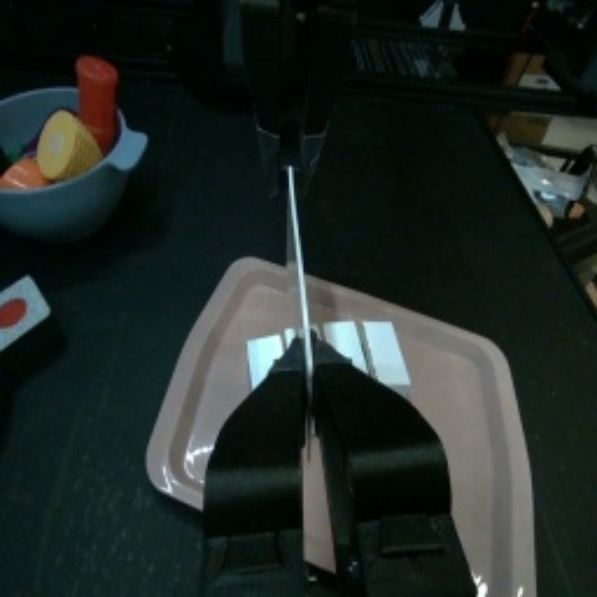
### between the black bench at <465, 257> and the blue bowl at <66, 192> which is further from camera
The black bench

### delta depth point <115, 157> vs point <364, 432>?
21.5 centimeters

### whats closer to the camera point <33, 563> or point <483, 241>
Point <33, 563>

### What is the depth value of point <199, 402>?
24.3 centimeters

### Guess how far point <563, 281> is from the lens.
33.9 centimeters

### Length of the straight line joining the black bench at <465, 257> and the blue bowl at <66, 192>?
34.6 centimeters

